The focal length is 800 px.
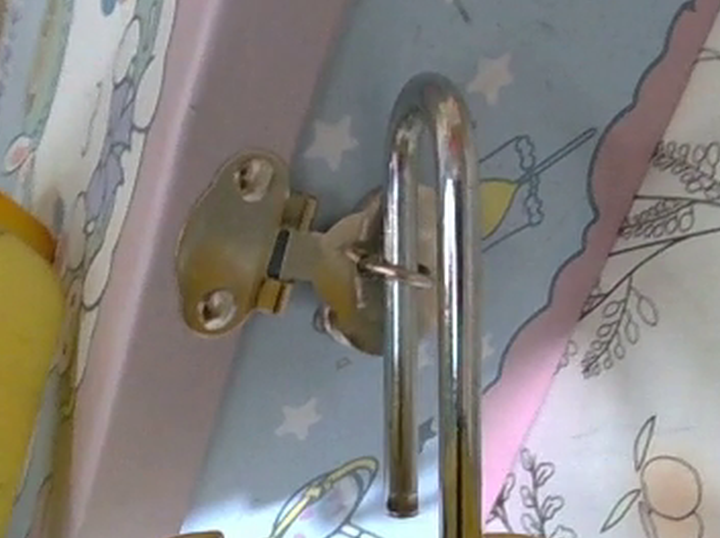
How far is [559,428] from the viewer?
0.429 ft

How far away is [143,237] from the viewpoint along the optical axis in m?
0.089

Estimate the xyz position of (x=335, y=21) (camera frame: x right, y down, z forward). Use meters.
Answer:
(-0.003, -0.028, 0.090)

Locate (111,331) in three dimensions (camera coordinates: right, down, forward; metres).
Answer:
(-0.030, 0.007, 0.095)

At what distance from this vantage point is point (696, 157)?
11.7cm

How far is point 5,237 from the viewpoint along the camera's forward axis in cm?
10.1

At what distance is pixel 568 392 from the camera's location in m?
0.131

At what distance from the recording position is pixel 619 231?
4.97 inches

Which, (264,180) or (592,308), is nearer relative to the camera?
(264,180)

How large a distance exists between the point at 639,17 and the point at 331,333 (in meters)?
0.061

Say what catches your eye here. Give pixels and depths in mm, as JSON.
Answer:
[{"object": "pale blue cartoon-print box", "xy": [604, 90], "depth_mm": 113}, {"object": "small metal hasp", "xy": [233, 263], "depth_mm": 93}, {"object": "chrome shackle", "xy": [459, 457], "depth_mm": 78}]

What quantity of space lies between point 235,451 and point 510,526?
0.055 metres

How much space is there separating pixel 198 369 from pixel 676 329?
0.068m

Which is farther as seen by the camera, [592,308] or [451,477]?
[592,308]

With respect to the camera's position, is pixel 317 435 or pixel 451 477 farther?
pixel 317 435

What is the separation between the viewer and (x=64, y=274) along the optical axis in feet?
0.378

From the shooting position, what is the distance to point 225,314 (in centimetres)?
9.5
